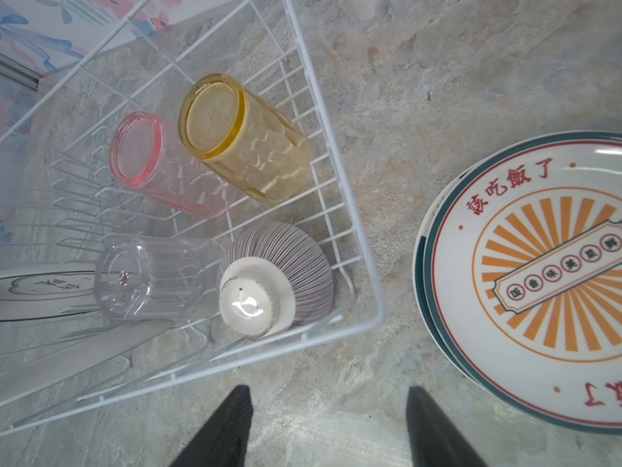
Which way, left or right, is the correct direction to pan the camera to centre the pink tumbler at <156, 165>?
Left.
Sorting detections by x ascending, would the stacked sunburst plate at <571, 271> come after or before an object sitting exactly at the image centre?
After.
